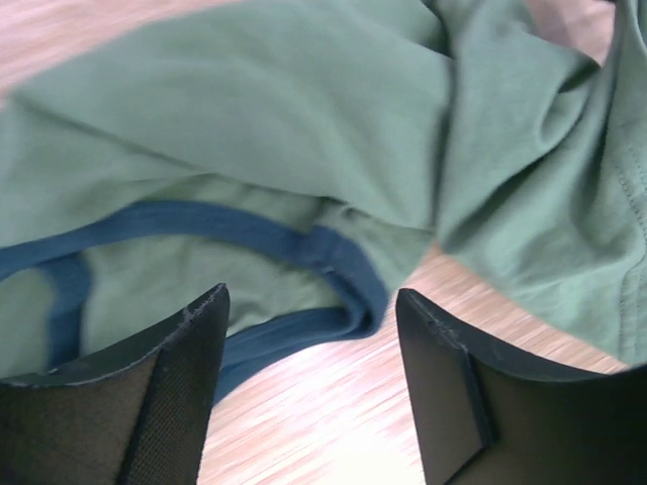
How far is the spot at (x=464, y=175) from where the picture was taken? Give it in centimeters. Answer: 19.1 centimeters
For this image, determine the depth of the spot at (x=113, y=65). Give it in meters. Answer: 0.170 meters
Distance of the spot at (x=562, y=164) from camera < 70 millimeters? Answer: No
